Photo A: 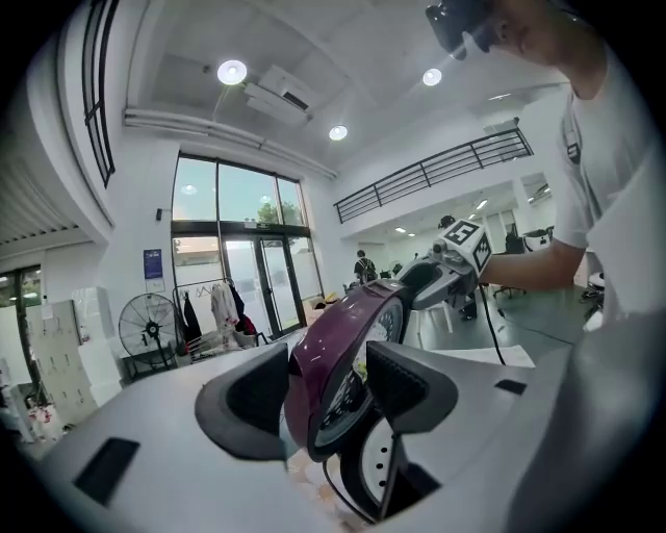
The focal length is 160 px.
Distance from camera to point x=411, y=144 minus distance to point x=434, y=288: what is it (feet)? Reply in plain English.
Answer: The extra depth of point x=411, y=144 over point x=434, y=288 is 10.8 feet.
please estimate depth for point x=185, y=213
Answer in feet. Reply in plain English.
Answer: In this image, the depth of point x=185, y=213 is roughly 7.5 feet.
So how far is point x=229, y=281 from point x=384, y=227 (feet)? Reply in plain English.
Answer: The distance of point x=229, y=281 from point x=384, y=227 is about 15.2 feet.
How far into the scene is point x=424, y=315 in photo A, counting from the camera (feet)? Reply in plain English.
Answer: The camera depth at point x=424, y=315 in photo A is 9.1 feet.
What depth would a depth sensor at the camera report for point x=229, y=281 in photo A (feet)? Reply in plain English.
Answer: Along the camera's viewing axis, point x=229, y=281 in photo A is 9.0 feet out.
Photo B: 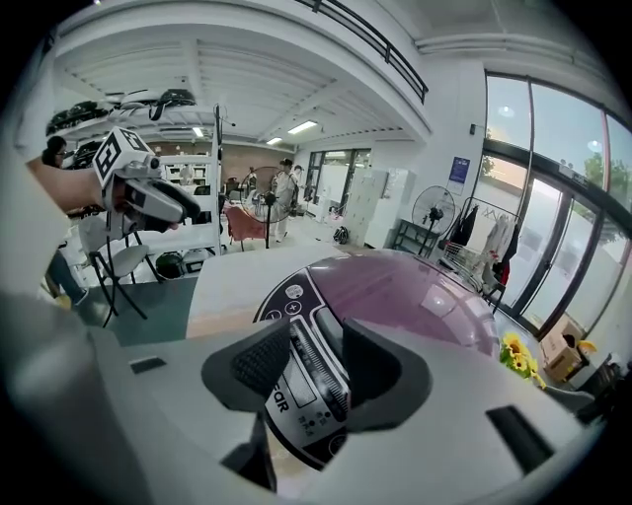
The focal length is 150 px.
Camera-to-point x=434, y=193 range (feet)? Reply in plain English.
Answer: Judging by eye, point x=434, y=193 is 7.4 feet from the camera.
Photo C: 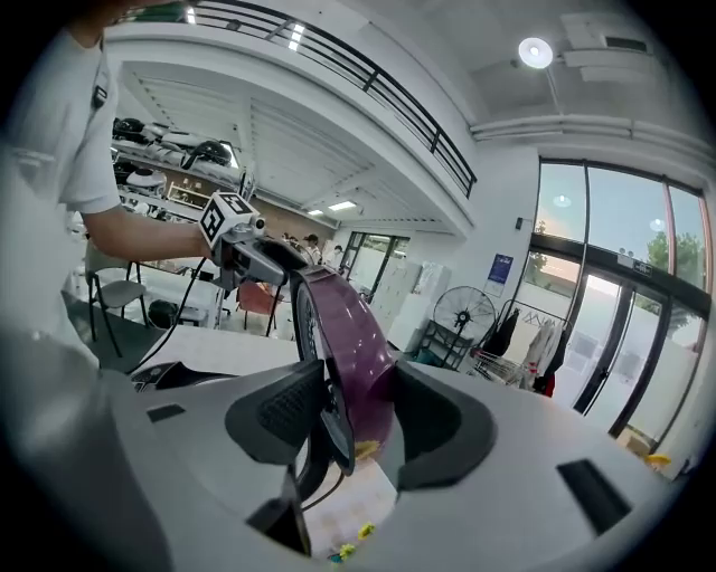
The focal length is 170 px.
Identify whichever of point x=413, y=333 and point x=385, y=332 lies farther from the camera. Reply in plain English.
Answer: Comparing point x=385, y=332 and point x=413, y=333, the more distant object is point x=385, y=332.
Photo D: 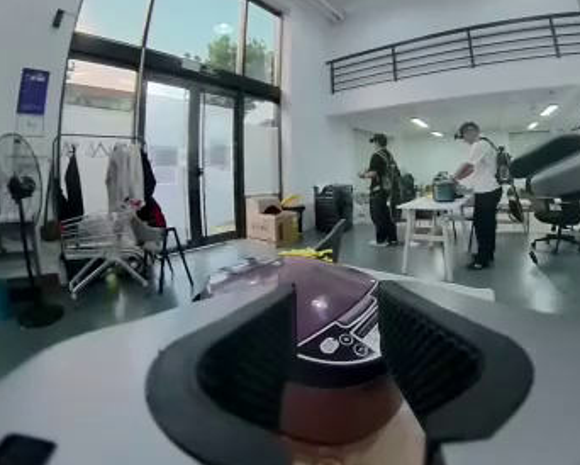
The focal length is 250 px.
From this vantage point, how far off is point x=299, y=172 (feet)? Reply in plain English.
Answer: Looking through the camera, point x=299, y=172 is about 15.7 feet away.
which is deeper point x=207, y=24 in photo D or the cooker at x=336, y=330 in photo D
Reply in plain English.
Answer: Of the two, point x=207, y=24 in photo D and the cooker at x=336, y=330 in photo D, the farther is point x=207, y=24 in photo D.
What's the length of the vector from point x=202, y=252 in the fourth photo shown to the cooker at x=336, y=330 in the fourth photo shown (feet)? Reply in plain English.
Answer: A string stretched from point x=202, y=252 in the fourth photo shown to the cooker at x=336, y=330 in the fourth photo shown would measure 12.1 feet.
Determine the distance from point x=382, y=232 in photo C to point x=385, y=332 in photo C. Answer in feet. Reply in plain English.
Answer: Measured in 3D, the distance from point x=382, y=232 in photo C to point x=385, y=332 in photo C is 10.1 feet.
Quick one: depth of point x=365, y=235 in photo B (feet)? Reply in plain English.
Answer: The distance from the camera to point x=365, y=235 in photo B is 10.5 feet.
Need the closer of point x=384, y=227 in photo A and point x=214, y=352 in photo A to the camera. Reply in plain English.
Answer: In the comparison between point x=384, y=227 in photo A and point x=214, y=352 in photo A, the closer to the camera is point x=214, y=352 in photo A.
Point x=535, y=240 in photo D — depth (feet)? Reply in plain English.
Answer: Measured from the camera, point x=535, y=240 in photo D is 8.3 feet away.
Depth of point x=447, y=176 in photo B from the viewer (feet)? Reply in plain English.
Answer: Point x=447, y=176 in photo B sits 6.6 feet from the camera.
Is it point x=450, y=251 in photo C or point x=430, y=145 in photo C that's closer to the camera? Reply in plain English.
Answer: The nearer to the camera, of point x=450, y=251 in photo C and point x=430, y=145 in photo C, is point x=430, y=145 in photo C.
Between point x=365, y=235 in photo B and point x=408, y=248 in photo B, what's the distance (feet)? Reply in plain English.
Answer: The Euclidean distance from point x=365, y=235 in photo B to point x=408, y=248 in photo B measures 3.1 feet.
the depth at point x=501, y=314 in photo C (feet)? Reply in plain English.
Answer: The distance between the lens and point x=501, y=314 in photo C is 6.8 feet.
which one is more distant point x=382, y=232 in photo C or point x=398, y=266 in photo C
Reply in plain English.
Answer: Comparing point x=398, y=266 in photo C and point x=382, y=232 in photo C, the more distant object is point x=382, y=232 in photo C.
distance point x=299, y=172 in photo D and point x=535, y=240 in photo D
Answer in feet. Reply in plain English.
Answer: From point x=299, y=172 in photo D to point x=535, y=240 in photo D it is 13.2 feet.
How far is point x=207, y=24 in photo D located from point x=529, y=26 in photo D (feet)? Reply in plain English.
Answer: The 3D distance between point x=207, y=24 in photo D and point x=529, y=26 in photo D comes to 17.7 feet.
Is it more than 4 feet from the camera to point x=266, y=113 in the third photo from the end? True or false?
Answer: true
